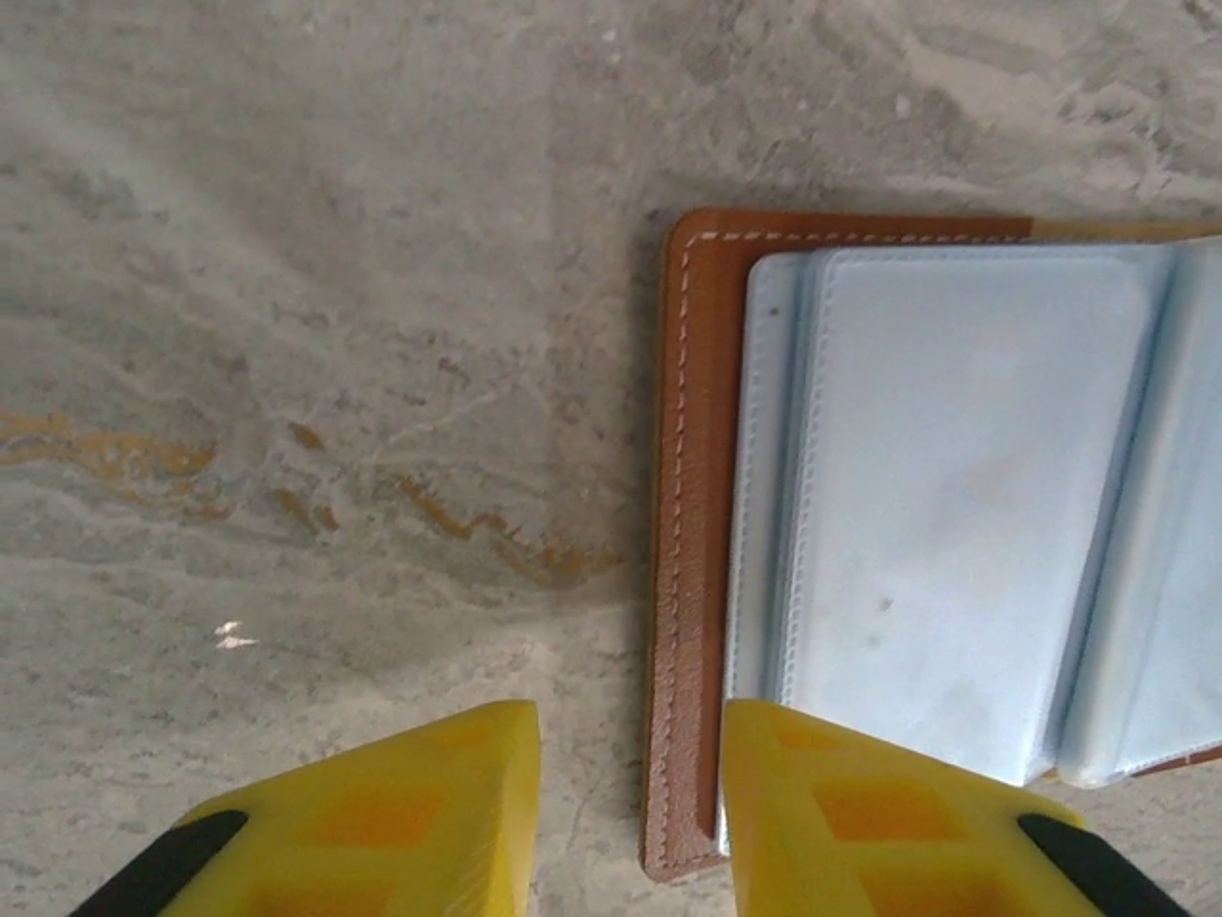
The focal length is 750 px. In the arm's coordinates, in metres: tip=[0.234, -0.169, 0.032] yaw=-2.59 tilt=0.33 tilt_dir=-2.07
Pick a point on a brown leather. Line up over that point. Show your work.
Brown leather: at (715, 247)
Where the gripper would land: (589, 654)
Offset right in the picture ≈ 0.015 m
Offset up in the picture ≈ 0.059 m
Picture right, in the arm's axes = (cos(yaw), sin(yaw)) = (cos(-2.59), sin(-2.59)) = (-0.852, -0.524)
Picture up, in the arm's axes = (-sin(yaw), cos(yaw)) = (0.524, -0.852)
Move = offset right × picture right + offset up × picture up = 0.015 × (-0.852, -0.524) + 0.059 × (0.524, -0.852) = (0.018, -0.058) m
Target = tip + move = (0.234, -0.169) + (0.018, -0.058) = (0.252, -0.227) m
Length of the move = √(0.018² + (-0.058)²) = 0.061 m
Lined up to begin with (within 0.02 m)? 0.061 ≥ 0.02, so no
